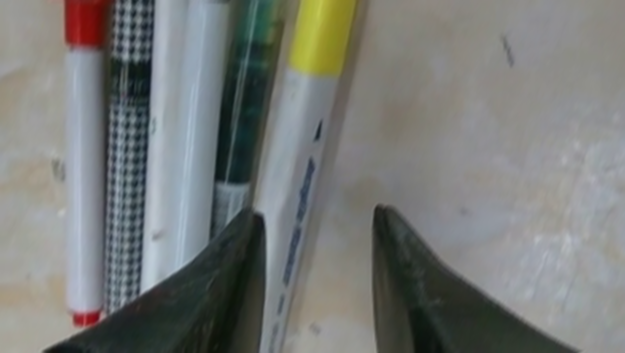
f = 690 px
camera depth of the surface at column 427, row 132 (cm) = 16.3
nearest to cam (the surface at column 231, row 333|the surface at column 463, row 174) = surface at column 231, row 333
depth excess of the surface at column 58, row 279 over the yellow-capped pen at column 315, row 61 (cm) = 3.0
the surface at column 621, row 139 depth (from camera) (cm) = 15.7
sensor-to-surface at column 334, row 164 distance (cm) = 16.9
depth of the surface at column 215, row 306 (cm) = 9.2
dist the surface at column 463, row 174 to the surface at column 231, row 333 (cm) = 8.7
